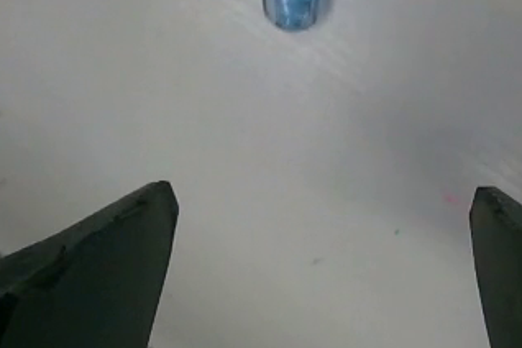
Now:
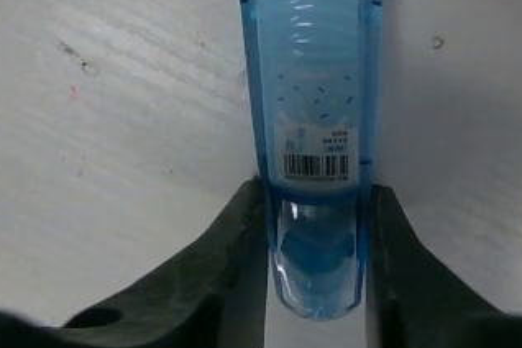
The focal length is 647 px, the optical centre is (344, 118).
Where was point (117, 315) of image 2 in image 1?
on the gripper
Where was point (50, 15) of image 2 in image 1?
out of view
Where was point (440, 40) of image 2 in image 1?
out of view
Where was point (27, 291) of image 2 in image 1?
[146, 8]
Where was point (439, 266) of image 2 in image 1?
on the gripper
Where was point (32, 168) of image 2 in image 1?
out of view
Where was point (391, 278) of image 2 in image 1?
on the gripper
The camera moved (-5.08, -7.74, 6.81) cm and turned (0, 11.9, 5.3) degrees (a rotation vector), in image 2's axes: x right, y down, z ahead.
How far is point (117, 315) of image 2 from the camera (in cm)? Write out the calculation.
In image 1: it moves with the camera, so can't triangulate
Depth ≈ 7.6 cm
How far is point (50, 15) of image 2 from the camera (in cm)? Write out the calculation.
In image 1: out of view, so can't triangulate
Depth ≈ 13.2 cm
